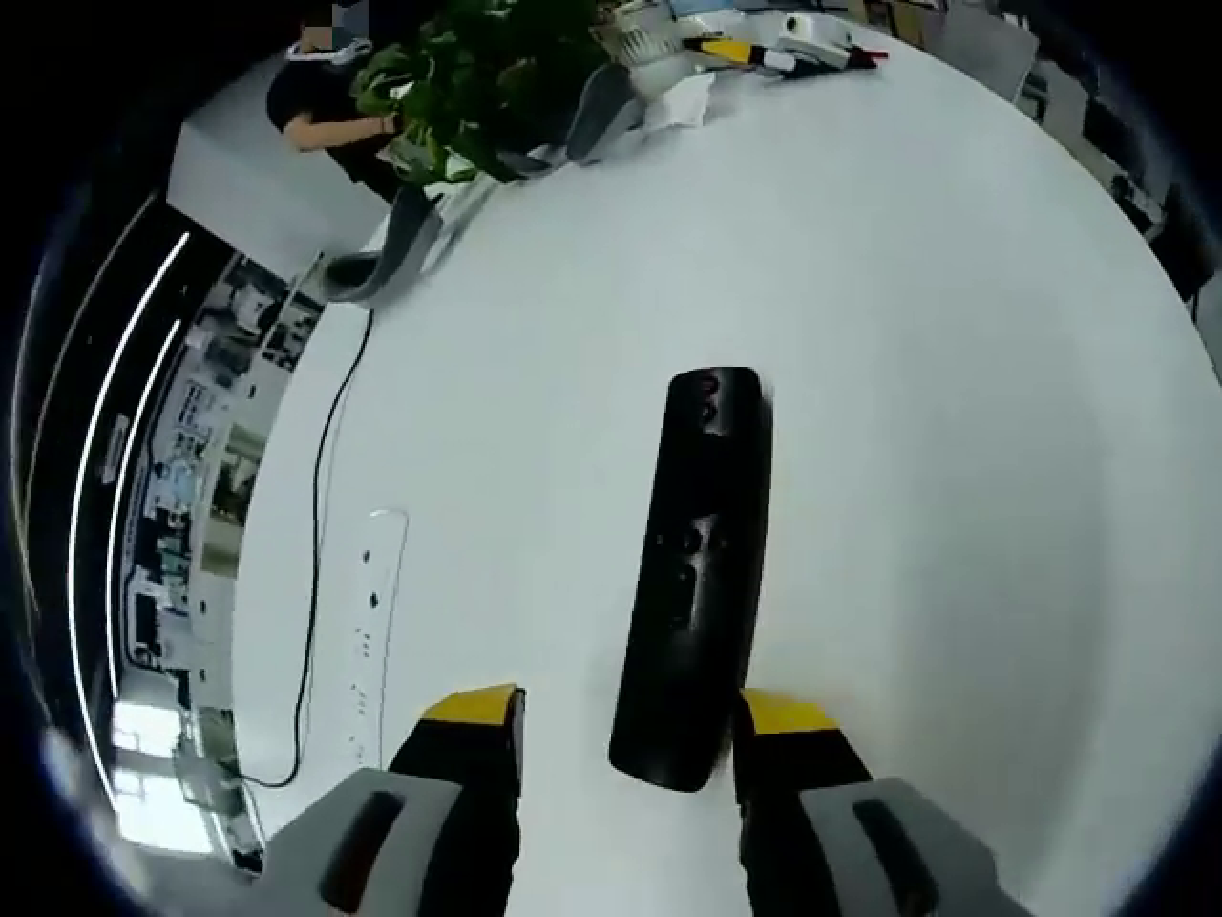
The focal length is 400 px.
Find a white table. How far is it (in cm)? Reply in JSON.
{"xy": [955, 383], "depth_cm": 11.8}
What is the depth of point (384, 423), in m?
0.280
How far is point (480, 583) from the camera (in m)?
0.188
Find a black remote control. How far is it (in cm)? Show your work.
Position in the image: (695, 570)
Endpoints: (640, 567), (759, 587)
Span in pixels = sqrt((759 - 640)**2 + (587 - 567)**2) = 121 px
True span ~ 4.1 cm
Distance from the camera = focal length * true span / span in pixels = 400 * 4.1 / 121 = 13.6 cm
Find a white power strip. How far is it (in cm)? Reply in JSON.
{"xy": [373, 612], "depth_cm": 22.3}
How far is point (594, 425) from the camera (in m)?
0.185
